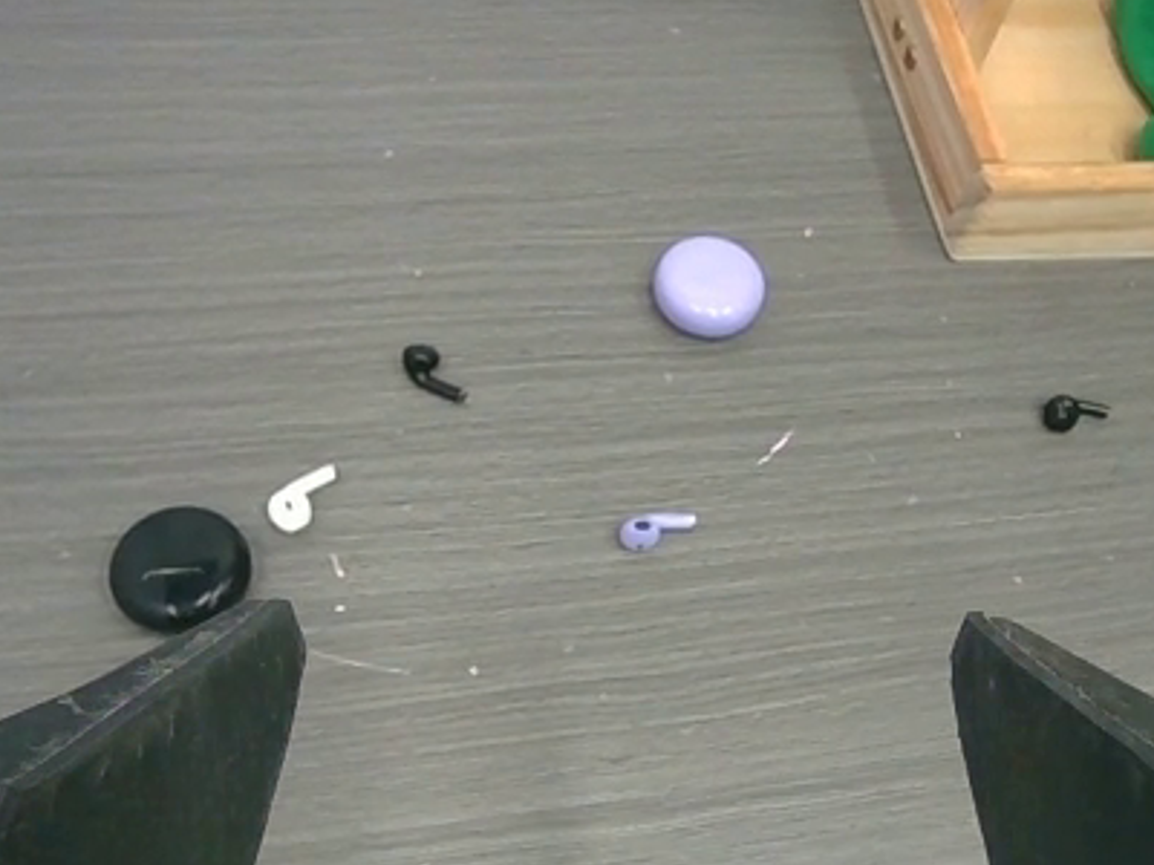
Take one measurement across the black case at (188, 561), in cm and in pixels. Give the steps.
Real size ≈ 4.9 cm
Opposite edges: (113, 599), (242, 534)
Size in the image = √((242 − 113)² + (599 − 534)²) = 144 px
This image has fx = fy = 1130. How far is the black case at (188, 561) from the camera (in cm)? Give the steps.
Depth = focal length × real size / size in the image = 1130 × 4.9 / 144 = 38.5 cm
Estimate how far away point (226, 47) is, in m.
0.55
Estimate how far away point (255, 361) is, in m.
0.47
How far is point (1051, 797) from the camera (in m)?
0.11
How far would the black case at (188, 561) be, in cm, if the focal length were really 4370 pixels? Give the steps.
Depth = focal length × real size / size in the image = 4370 × 4.9 / 144 = 148.7 cm
